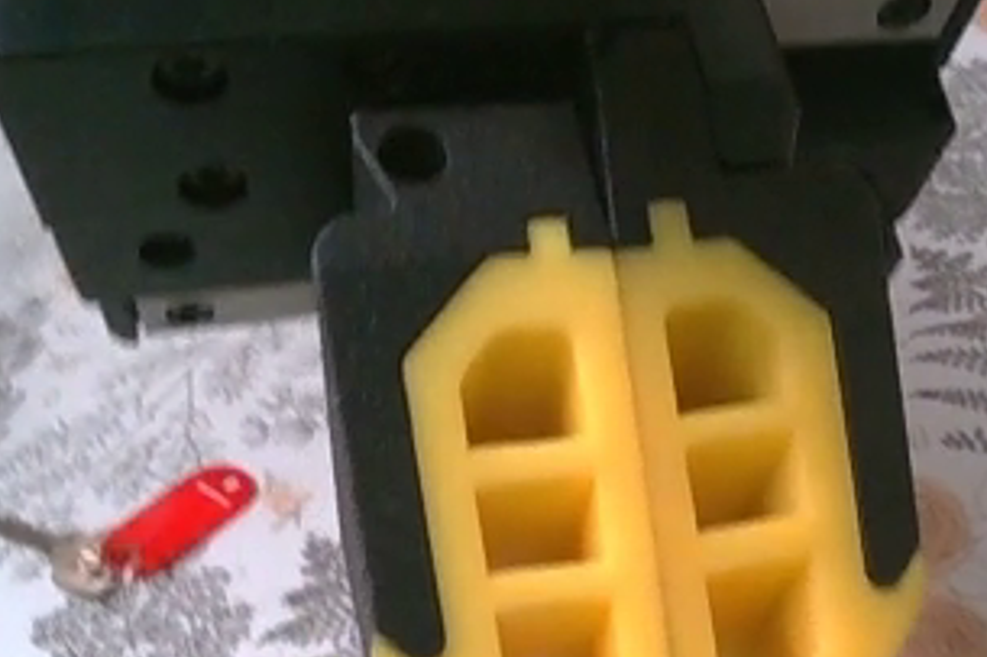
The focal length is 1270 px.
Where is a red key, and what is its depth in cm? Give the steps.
Position in the image: (169, 525)
Edge pixels: (110, 569), (248, 473)
Apparent span = √((248 − 110)² + (569 − 473)²) = 168 px
Physical span ≈ 4.8 cm
Depth = focal length × physical span ÷ apparent span = 1270 × 4.8 ÷ 168 = 36.3 cm
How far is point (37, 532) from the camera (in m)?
0.362
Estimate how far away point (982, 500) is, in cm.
35.3
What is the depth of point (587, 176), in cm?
11.4
